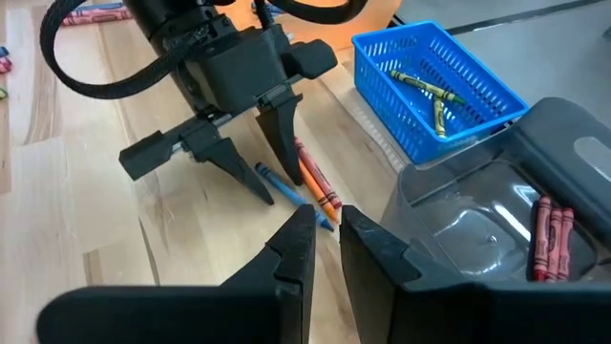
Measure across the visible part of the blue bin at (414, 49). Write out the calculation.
Physical span ~ 11.8 cm
Edges: (381, 119), (468, 52)
Apparent span = sqrt((468 - 381)**2 + (119 - 52)**2) = 110 px
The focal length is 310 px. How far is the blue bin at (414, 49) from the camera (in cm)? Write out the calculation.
Depth = focal length * physical span / apparent span = 310 * 11.8 / 110 = 33.3 cm
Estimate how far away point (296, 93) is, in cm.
35.1
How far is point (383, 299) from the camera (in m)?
0.07
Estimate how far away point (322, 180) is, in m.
0.28
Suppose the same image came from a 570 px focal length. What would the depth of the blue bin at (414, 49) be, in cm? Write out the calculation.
Depth = focal length * physical span / apparent span = 570 * 11.8 / 110 = 61.1 cm
